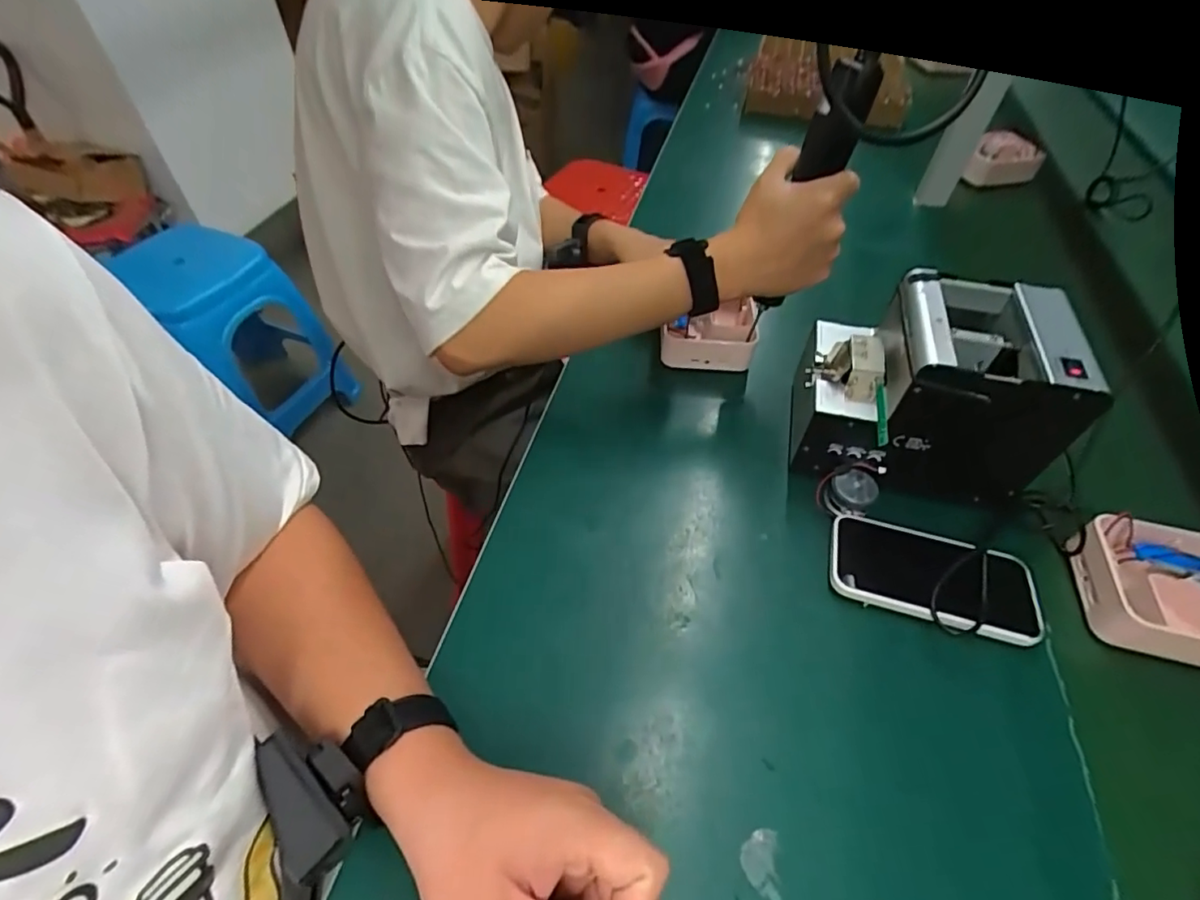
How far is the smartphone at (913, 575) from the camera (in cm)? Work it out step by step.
Opposite edges: (829, 554), (1041, 610)
Real span parallel to the image plane ≈ 17.1 cm
Span in the image = √((1041 - 829)² + (610 - 554)²) = 219 px
Focal length ≈ 560 px
Distance = focal length × real span / span in the image = 560 × 17.1 / 219 = 43.7 cm
